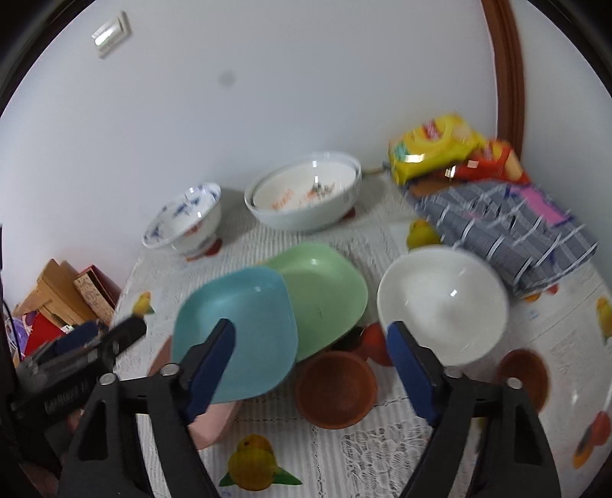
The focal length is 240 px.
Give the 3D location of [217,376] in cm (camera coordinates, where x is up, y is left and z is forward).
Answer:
(-4.8, 3.9, 8.5)

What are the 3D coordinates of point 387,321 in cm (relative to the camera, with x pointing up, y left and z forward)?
(-4.8, -6.2, 17.9)

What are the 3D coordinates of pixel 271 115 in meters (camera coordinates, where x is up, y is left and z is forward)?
(0.272, 0.074, 0.376)

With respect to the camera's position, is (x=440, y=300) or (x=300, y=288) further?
(x=300, y=288)

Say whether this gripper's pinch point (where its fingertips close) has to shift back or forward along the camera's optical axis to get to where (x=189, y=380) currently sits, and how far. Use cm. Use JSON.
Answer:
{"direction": "back", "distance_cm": 6.3}

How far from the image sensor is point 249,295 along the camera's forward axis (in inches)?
9.93

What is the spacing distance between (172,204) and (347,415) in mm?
495

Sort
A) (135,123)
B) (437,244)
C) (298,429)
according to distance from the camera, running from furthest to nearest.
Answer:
(135,123) → (437,244) → (298,429)

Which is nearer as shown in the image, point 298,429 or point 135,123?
point 298,429

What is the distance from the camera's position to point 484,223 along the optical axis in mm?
218

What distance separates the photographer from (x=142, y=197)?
0.442 meters

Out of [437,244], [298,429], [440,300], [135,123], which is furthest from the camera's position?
[135,123]

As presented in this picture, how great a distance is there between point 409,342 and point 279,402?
0.573ft

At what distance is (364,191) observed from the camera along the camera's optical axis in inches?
16.34

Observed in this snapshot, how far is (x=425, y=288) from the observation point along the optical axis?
8.89 inches

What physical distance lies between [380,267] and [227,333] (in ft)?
0.757

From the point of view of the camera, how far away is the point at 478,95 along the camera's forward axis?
0.340m

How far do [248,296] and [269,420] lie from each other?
135mm

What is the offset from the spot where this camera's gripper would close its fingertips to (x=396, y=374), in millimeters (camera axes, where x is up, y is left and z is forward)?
(-71, -81, 69)

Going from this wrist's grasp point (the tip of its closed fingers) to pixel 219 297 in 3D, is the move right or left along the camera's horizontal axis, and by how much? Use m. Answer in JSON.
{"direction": "left", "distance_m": 0.108}

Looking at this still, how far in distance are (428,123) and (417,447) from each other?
1.553 feet

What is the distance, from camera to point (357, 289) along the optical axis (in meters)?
0.255

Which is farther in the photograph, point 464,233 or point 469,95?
point 469,95

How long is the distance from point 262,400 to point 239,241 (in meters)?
0.275

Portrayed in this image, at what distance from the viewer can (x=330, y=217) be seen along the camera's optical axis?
0.329 meters

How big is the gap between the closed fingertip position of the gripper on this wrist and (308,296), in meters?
0.157

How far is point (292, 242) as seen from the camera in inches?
14.35
